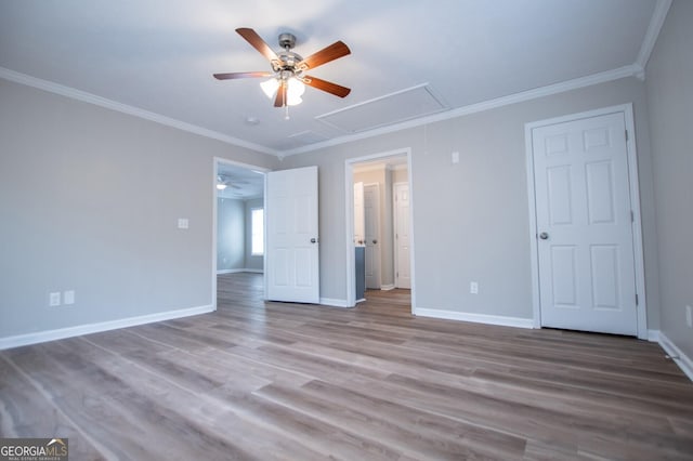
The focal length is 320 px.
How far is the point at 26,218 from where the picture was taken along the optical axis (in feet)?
9.59

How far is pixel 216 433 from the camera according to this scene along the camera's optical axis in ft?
4.85

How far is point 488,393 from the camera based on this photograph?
1.84 meters

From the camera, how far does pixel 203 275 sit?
4273 mm

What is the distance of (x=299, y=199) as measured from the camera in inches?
194

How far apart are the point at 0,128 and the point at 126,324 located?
6.99 ft

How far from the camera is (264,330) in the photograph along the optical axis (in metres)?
3.32

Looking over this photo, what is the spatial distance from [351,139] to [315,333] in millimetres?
2778

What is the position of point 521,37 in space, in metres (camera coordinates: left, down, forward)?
(-1.34, -1.48, 2.46)

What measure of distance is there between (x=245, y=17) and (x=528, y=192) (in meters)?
3.02

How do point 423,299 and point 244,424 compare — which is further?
point 423,299

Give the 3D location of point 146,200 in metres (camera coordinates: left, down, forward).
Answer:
(2.33, -0.35, 3.76)

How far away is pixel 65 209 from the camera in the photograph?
3145 millimetres

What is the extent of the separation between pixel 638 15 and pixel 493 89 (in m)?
1.16

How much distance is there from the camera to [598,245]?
9.92 ft

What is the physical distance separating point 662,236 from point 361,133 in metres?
3.33

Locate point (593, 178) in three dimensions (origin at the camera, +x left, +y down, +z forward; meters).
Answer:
(-2.35, -0.50, 3.05)

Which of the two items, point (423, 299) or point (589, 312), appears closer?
point (589, 312)

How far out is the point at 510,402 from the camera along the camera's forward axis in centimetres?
174

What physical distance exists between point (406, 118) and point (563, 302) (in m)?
2.65

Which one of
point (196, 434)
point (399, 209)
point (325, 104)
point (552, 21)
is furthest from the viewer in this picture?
point (399, 209)

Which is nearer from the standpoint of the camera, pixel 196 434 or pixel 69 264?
pixel 196 434

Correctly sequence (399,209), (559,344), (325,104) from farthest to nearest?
(399,209) → (325,104) → (559,344)
